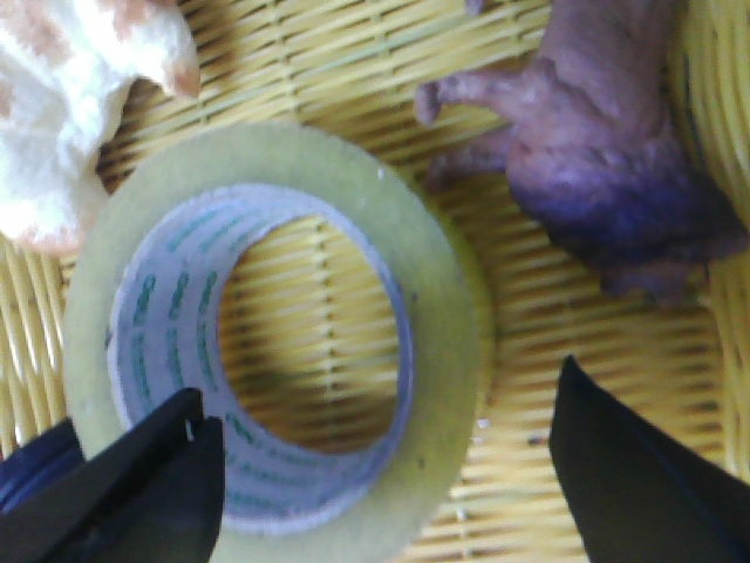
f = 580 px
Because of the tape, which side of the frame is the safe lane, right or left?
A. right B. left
A. right
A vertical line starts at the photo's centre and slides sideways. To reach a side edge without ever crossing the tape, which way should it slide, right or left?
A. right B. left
A. right
